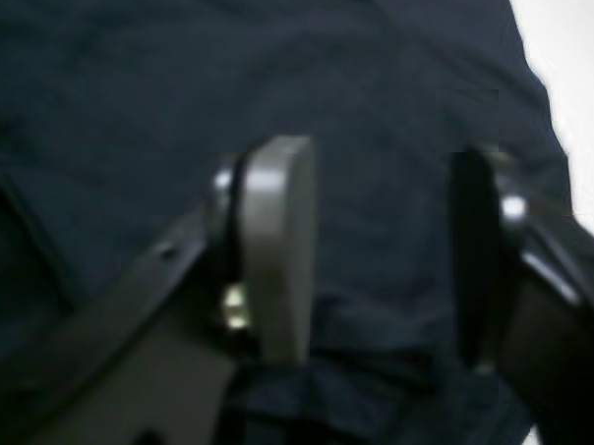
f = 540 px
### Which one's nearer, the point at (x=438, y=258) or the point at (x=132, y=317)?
the point at (x=132, y=317)

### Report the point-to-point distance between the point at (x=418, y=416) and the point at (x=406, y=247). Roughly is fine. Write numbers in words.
eighty-nine millimetres

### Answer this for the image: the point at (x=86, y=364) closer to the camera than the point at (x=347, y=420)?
yes

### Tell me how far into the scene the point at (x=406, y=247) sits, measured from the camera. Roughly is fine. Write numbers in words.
three hundred one millimetres

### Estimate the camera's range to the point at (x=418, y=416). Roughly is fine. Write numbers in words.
two hundred sixty-eight millimetres

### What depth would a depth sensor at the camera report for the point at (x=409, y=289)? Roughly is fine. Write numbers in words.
two hundred ninety-two millimetres

